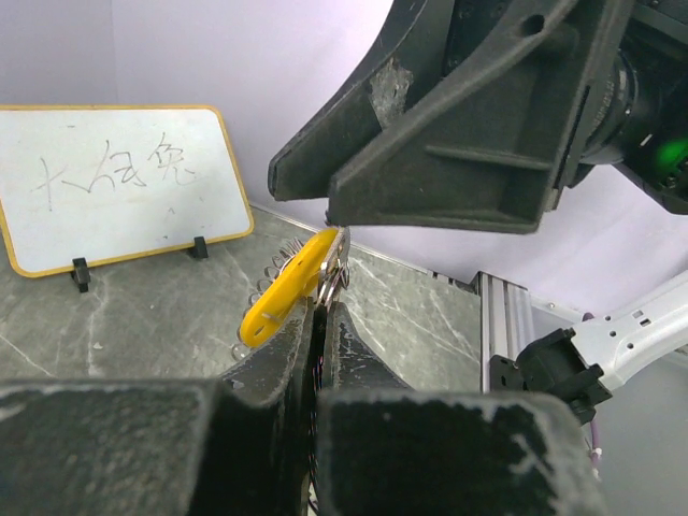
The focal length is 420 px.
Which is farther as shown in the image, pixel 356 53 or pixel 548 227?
pixel 548 227

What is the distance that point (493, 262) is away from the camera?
0.74 meters

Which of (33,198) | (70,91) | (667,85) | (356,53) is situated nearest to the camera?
(667,85)

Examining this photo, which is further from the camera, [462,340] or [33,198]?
[462,340]

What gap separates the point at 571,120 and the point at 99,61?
2.502 ft

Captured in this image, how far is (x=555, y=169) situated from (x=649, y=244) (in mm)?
657

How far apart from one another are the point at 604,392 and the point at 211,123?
61.8 centimetres

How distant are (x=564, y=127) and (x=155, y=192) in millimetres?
546

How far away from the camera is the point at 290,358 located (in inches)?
3.63

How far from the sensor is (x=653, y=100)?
202 mm

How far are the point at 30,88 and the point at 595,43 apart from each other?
0.71 metres

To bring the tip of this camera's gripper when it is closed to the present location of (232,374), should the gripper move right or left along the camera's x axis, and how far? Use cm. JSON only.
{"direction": "left", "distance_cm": 2.3}

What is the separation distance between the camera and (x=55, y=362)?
43.5 cm

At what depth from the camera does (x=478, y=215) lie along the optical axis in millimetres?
144

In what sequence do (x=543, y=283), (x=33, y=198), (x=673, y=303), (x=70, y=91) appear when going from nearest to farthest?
(x=673, y=303) < (x=33, y=198) < (x=70, y=91) < (x=543, y=283)

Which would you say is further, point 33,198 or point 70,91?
point 70,91

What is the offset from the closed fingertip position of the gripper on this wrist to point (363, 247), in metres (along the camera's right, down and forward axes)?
(0.036, -0.042, 0.596)

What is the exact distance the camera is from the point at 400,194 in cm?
12.4

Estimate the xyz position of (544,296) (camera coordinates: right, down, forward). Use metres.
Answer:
(0.365, 0.064, 0.759)

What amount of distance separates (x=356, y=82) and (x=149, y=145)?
1.707ft

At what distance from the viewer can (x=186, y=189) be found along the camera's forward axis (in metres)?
0.59

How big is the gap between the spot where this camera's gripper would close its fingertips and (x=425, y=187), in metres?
0.05

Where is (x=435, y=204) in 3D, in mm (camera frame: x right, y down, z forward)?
(30, -18, 134)

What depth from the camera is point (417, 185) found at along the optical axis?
0.13 meters

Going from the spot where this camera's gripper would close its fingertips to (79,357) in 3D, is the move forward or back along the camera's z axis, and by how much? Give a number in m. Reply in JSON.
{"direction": "forward", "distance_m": 0.297}

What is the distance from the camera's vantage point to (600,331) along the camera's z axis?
426mm

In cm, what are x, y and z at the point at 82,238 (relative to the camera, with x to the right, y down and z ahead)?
(-31.8, -2.8, 50.8)
